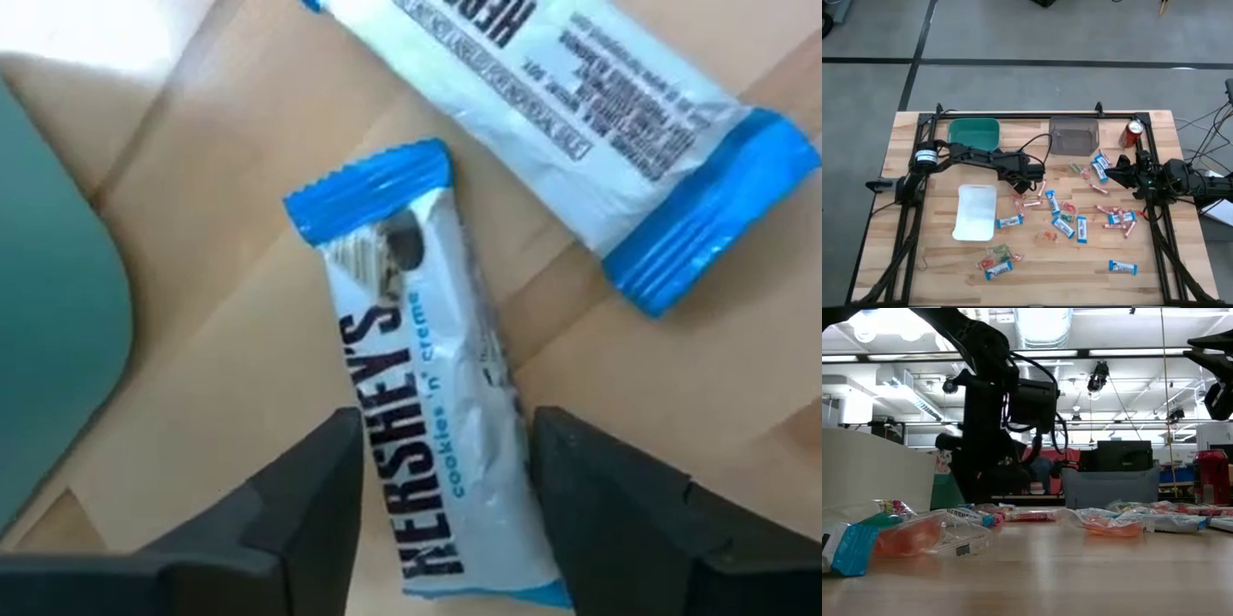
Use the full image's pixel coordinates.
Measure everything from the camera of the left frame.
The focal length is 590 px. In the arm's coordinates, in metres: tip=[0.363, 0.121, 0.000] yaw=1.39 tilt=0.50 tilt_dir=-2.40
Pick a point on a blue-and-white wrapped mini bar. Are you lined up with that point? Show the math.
Blue-and-white wrapped mini bar: at (428, 370)
Spot straight below the gripper: (451, 432)
Gap right in the picture ≈ -0.003 m
Gap up in the picture ≈ 0.013 m
Picture right, in the arm's axes = (cos(yaw), sin(yaw)) = (cos(1.39), sin(1.39)) = (0.180, 0.984)
Picture up, in the arm's axes = (-sin(yaw), cos(yaw)) = (-0.984, 0.180)
Move = gap right × picture right + gap up × picture up = -0.003 × (0.180, 0.984) + 0.013 × (-0.984, 0.180) = (-0.013, -0.001) m
Target = tip + move = (0.363, 0.121) + (-0.013, -0.001) = (0.350, 0.120) m
Distance to move = √((-0.013)² + (-0.001)²) = 0.013 m
Lined up (within 0.02 m)? 0.013 < 0.02, so yes
